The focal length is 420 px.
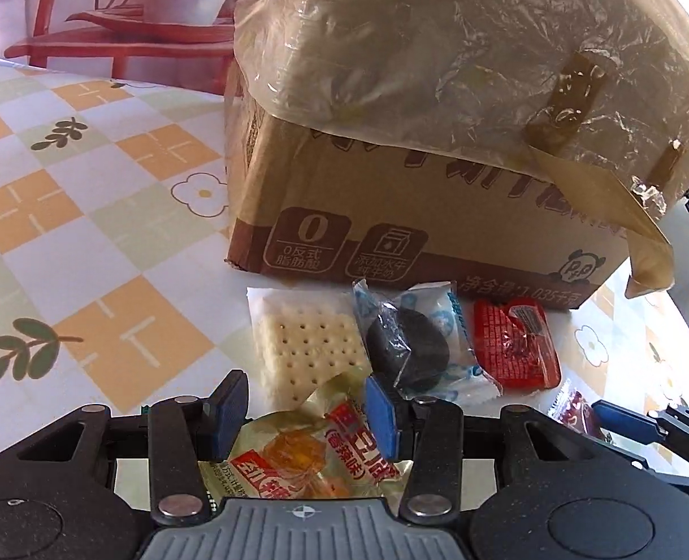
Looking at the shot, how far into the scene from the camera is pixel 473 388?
0.207 metres

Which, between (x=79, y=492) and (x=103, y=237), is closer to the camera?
(x=79, y=492)

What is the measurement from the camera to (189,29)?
0.500 m

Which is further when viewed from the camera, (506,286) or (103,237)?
(506,286)

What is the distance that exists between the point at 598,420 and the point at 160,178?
13.22 inches

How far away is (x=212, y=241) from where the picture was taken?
0.228 meters

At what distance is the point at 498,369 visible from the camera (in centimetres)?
24.1

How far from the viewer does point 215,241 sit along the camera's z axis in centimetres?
22.9

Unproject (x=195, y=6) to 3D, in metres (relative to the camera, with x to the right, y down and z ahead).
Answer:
(-0.199, -0.387, 0.477)

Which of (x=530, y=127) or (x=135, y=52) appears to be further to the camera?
(x=135, y=52)

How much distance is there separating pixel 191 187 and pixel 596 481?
0.254m

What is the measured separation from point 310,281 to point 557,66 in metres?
0.167

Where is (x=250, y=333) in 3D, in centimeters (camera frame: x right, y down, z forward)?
(-4.5, 2.6, 20.0)

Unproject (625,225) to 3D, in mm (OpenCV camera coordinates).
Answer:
(137, -26, 170)

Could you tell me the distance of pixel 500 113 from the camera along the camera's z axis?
16.1 cm

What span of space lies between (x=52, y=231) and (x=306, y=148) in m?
0.145

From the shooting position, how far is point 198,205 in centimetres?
24.1

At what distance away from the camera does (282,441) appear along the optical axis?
5.37 inches

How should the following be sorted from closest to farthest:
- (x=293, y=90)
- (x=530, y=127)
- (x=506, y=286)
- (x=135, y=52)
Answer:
1. (x=293, y=90)
2. (x=530, y=127)
3. (x=506, y=286)
4. (x=135, y=52)

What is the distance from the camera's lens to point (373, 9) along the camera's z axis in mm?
123

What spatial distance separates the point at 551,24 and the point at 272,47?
11.3cm

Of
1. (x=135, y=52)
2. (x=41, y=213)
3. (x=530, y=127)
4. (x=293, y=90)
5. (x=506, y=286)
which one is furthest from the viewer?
(x=135, y=52)

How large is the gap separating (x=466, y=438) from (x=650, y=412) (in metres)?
0.322
